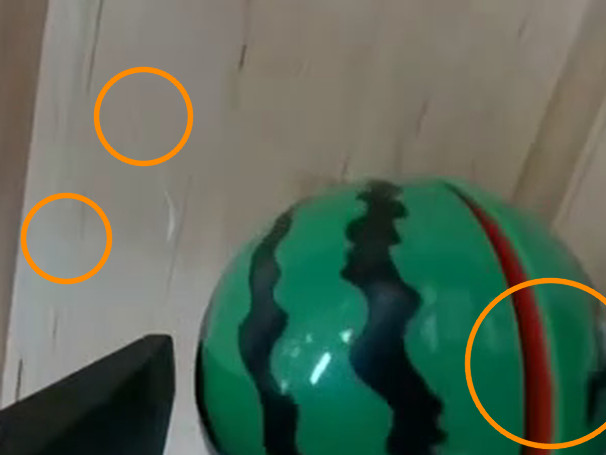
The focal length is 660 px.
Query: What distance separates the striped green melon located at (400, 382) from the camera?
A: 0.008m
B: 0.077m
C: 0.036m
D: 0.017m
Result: B
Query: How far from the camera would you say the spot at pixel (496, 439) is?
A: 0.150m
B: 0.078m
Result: B
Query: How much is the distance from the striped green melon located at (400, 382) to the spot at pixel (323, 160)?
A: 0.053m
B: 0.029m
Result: A
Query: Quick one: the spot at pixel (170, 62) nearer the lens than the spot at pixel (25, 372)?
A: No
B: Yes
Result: B
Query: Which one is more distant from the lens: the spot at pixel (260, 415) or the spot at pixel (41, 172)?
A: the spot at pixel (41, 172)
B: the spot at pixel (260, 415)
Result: A
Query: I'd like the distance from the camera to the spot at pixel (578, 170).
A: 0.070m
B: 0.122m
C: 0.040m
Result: B
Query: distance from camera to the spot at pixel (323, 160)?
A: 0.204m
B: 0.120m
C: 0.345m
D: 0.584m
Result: B
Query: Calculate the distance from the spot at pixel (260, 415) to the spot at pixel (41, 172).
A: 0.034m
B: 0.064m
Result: B
